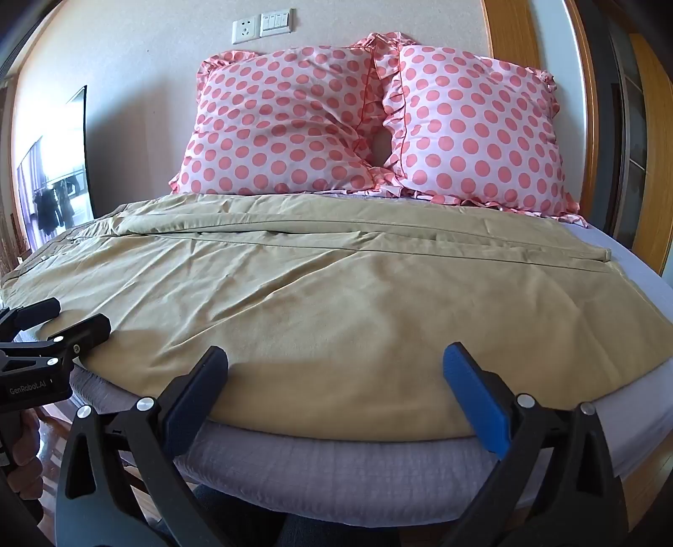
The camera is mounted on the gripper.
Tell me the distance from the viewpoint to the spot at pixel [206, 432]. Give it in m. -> Approximately 0.078 metres
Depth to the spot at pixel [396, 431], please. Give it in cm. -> Approximately 8.0 centimetres
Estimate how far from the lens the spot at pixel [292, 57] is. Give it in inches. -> Approximately 16.0 inches
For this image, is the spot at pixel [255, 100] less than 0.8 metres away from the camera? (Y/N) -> Y
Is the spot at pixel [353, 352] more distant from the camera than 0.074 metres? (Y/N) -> Y
